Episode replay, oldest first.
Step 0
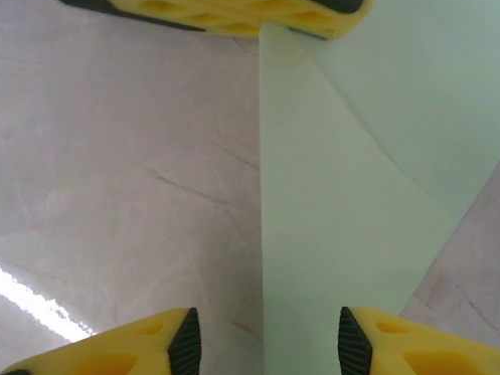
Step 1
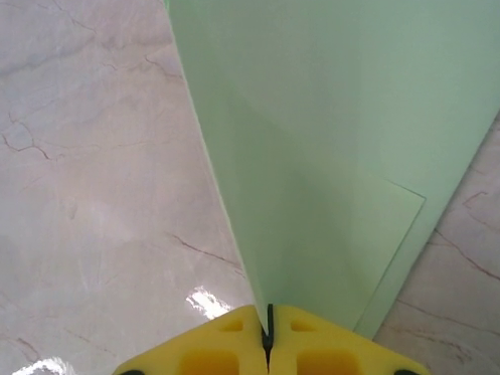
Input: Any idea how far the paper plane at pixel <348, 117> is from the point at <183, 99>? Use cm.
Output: 5.3 centimeters
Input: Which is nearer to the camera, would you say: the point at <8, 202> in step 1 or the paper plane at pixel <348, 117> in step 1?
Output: the paper plane at pixel <348, 117> in step 1
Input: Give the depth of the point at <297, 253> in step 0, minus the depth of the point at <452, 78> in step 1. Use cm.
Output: 3.9 centimeters
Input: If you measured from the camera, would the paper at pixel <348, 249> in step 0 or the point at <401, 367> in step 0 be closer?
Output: the point at <401, 367> in step 0
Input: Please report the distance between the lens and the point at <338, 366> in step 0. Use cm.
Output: 12.0 centimeters
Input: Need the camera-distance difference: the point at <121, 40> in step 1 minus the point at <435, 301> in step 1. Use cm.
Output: 5.7 centimeters
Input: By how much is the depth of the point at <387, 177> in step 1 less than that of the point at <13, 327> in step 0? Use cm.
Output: 3.1 centimeters
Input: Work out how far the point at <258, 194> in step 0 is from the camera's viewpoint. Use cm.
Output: 12.4 centimeters
